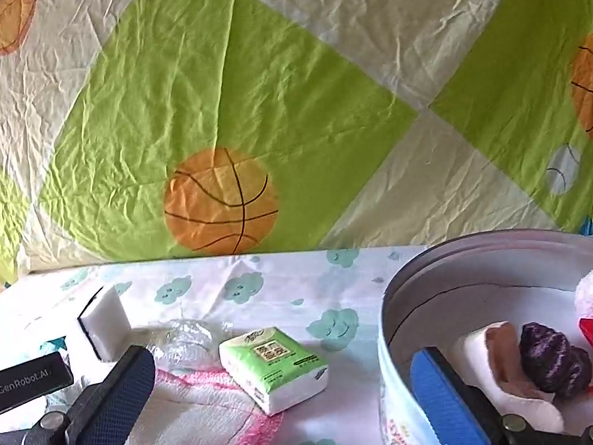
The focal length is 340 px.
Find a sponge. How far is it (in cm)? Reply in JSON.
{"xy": [106, 322], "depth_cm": 28.2}
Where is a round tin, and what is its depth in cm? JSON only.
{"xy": [411, 433], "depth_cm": 12.8}
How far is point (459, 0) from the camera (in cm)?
26.0
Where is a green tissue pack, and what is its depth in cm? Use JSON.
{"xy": [272, 366], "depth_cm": 21.4}
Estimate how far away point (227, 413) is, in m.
0.191
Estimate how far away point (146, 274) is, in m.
0.456
